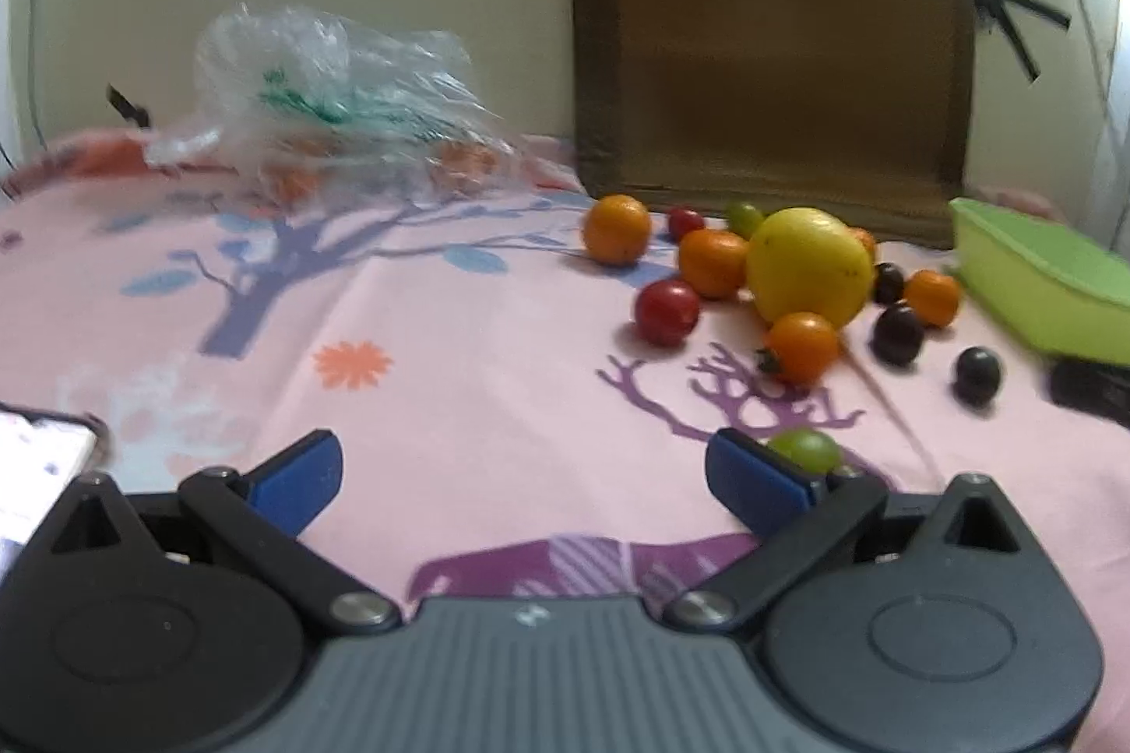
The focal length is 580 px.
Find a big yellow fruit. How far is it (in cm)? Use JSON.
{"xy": [810, 267], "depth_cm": 23.1}
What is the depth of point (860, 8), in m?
0.396
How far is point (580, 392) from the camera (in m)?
0.219
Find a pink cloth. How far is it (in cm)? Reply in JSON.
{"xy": [438, 326], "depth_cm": 25.3}
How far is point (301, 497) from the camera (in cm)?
11.0
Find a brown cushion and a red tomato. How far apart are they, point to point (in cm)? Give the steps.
Brown cushion: at (765, 29), depth ~ 41.8 cm
Red tomato: at (667, 311), depth ~ 24.0 cm
Gap in the image plane ~ 26.8 cm
Depth gap = 41.8 - 24.0 = 17.8 cm
Total distance = sqrt(gap in the image plane**2 + depth gap**2) = sqrt(26.8**2 + 17.8**2) = 32.2 cm
